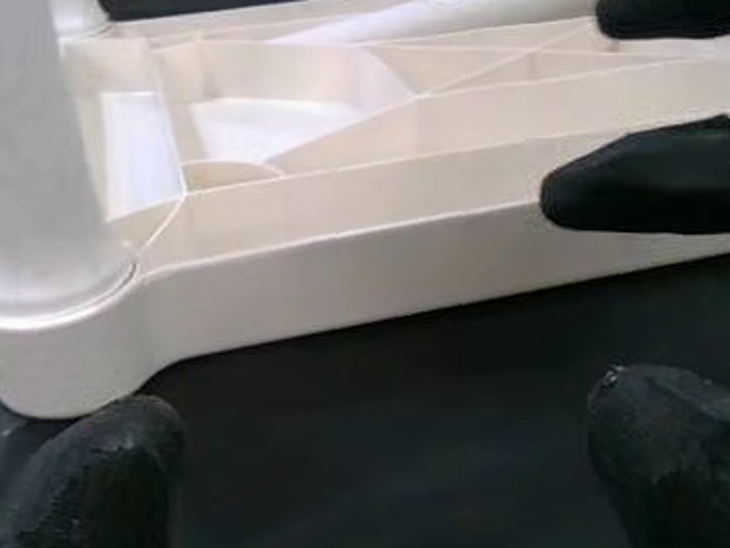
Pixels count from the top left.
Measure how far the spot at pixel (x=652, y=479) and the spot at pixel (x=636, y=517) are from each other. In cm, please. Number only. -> 0.6
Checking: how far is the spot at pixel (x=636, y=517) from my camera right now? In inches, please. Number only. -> 3.4
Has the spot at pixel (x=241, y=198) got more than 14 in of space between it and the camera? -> no
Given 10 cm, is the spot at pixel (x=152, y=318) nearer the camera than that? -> no
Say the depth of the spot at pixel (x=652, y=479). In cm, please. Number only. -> 8.2
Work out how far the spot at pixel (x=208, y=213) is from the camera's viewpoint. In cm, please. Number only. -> 26.2
